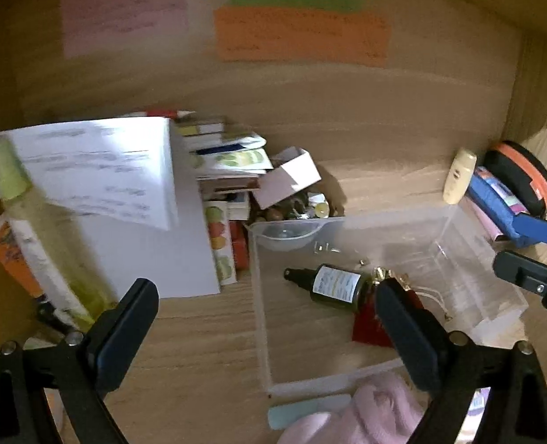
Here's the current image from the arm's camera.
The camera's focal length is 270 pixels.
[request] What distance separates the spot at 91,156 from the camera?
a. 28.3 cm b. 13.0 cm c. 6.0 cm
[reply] b. 13.0 cm
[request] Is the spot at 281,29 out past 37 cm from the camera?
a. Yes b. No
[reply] b. No
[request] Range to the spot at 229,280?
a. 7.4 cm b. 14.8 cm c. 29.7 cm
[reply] c. 29.7 cm
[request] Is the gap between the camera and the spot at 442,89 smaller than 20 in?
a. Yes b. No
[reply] a. Yes
